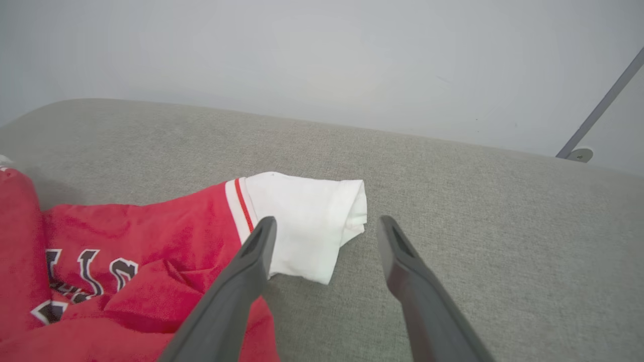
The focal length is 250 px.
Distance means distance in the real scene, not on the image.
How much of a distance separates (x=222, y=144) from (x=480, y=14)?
399mm

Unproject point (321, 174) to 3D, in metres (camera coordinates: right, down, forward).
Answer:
(0.000, -0.007, 0.275)

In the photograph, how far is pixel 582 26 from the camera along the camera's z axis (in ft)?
1.06

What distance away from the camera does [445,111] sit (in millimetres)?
461

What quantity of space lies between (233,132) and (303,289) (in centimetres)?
23.7

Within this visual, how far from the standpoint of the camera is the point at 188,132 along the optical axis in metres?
0.34

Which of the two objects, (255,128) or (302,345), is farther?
(255,128)

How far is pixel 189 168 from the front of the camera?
28.3cm

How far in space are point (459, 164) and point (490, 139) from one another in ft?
0.81

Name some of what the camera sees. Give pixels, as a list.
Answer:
- grey metal rod (599,110)

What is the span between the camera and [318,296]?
0.18 meters

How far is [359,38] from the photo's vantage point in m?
0.41

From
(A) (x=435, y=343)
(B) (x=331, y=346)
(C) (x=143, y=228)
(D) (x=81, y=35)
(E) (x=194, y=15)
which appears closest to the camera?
(A) (x=435, y=343)

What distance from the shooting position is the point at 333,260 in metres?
0.18

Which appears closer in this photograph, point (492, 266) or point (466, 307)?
point (466, 307)

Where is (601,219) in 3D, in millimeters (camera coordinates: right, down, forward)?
(282, 39, 241)

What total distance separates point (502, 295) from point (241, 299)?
20.3 cm

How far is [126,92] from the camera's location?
0.61 metres
